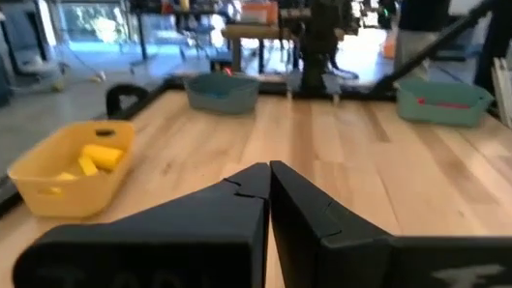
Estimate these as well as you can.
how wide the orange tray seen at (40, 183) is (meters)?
0.155 m.
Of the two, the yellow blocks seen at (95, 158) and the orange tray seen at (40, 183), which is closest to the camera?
The orange tray.
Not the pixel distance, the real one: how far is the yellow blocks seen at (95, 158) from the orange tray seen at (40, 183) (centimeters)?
10.5 cm.
